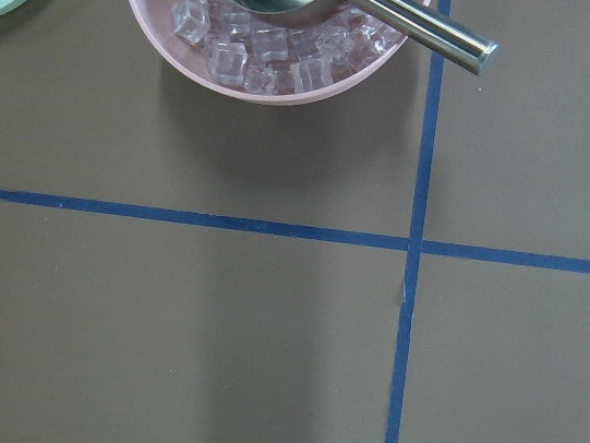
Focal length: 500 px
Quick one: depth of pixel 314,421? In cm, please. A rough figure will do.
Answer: About 39 centimetres.
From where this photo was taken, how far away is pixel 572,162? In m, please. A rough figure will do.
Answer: About 0.37 metres.
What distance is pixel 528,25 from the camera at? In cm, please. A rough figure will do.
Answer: About 38 centimetres.
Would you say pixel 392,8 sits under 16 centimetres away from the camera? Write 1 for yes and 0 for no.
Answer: 0
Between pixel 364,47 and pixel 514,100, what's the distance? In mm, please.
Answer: About 130 millimetres.
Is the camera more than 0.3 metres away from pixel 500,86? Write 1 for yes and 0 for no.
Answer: 1
